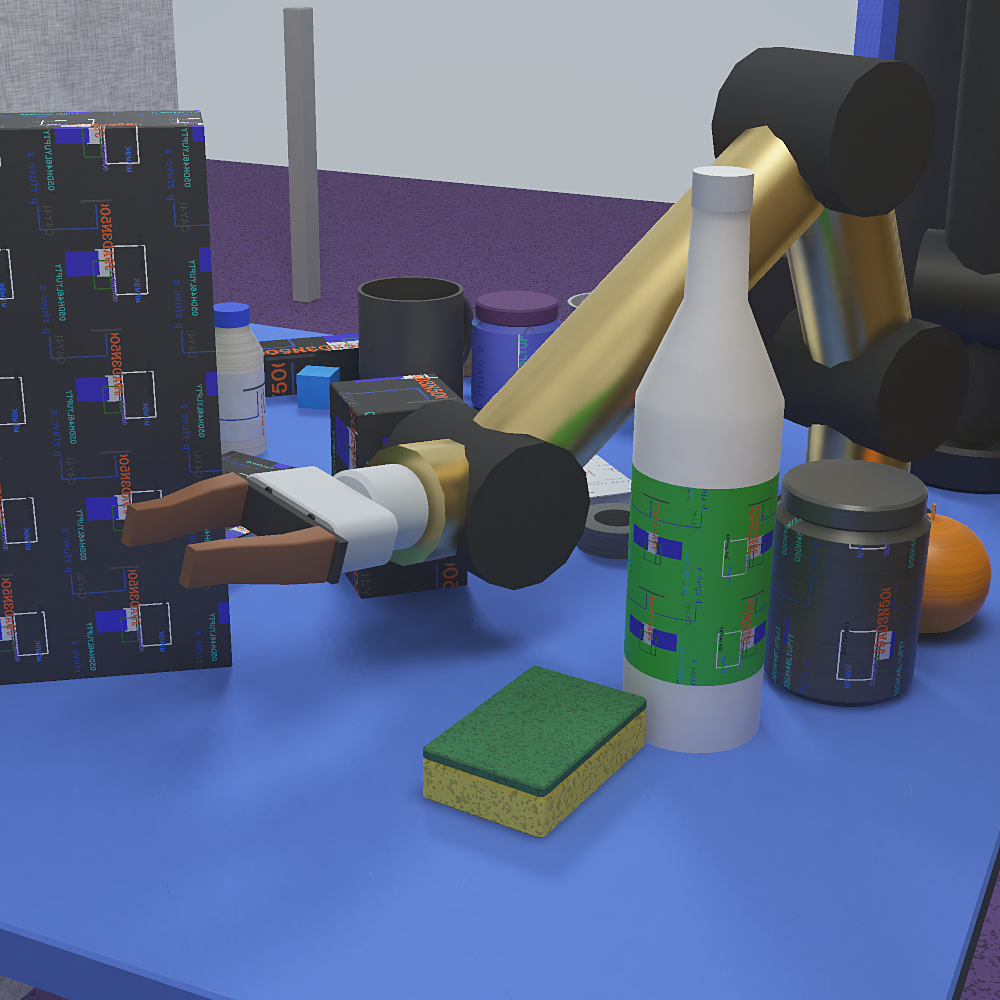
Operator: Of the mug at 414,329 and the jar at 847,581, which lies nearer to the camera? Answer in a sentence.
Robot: The jar is in front.
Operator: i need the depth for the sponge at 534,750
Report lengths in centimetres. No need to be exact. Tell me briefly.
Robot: Maybe 80cm.
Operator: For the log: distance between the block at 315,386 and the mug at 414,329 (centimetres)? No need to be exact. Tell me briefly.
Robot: Approximately 11cm.
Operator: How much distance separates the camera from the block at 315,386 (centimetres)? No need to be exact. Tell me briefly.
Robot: 140cm.
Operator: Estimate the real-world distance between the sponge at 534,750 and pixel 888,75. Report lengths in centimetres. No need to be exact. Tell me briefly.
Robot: About 43cm.
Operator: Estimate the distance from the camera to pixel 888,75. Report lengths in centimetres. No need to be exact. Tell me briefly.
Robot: About 92cm from the camera.
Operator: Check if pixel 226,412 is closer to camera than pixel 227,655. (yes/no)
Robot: No.
